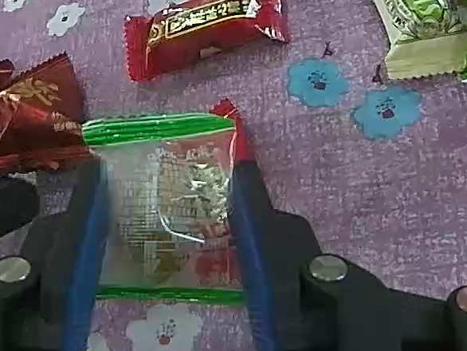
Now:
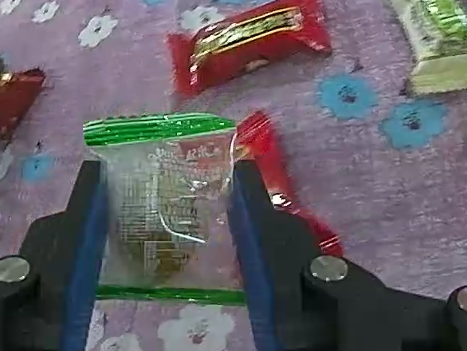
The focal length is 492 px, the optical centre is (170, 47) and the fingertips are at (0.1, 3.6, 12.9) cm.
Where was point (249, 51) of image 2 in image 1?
[203, 37]
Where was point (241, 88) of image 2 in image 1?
[206, 76]
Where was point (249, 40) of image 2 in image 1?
[203, 25]
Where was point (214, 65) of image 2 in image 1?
[165, 50]
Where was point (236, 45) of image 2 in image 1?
[190, 31]
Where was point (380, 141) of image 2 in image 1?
[351, 130]
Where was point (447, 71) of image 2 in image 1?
[422, 55]
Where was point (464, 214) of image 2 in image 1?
[442, 208]
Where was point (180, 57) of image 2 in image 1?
[136, 42]
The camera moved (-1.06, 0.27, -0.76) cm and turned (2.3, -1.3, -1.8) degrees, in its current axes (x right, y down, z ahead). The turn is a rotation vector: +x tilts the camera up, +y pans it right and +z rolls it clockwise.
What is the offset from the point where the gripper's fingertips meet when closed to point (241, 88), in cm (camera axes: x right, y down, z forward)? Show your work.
In image 1: (206, 76)
Lens distortion: small
Corrected for the turn = (206, 76) rotated by (-2.3, 1.3, 1.8) degrees = (216, 97)
Disparity in x = 216 - 241 = -25 px
Pixels from centre = 216 - 170 = 46 px
Depth = (focal length × move right - pixels from centre × move ahead) / disparity = (492 × (-1.06) - 46 × (-0.76)) / (-25) = (-521.52 - (-34.96)) / (-25) = -486.56 / (-25) = 19.5 cm
Right of the camera = (x - centre x) × depth / focal length = (241 - 170) × 19.5 / 492 = 2.8 cm
Down from the camera = (y - centre y) × depth / focal length = (88 - 47) × 19.5 / 492 = 1.6 cm
Offset = (right, down, depth) - fingertips = (2.8, 1.6, 19.5) - (0.1, 3.6, 12.9) = (2.7, -2.0, 6.6) cm
Would closing now pinch that exact spot? no
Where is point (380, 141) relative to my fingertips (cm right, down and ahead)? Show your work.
In image 1: (351, 130)
Lens distortion: too large to triangulate
Depth by eye ≈ 15.8 cm
Right of the camera ≈ 7.3 cm
Down from the camera ≈ 3.3 cm
Offset = (right, down, depth) - fingertips = (7.3, 3.3, 15.8) - (0.1, 3.6, 12.9) = (7.2, -0.3, 2.9) cm
Would closing now pinch that exact spot? no
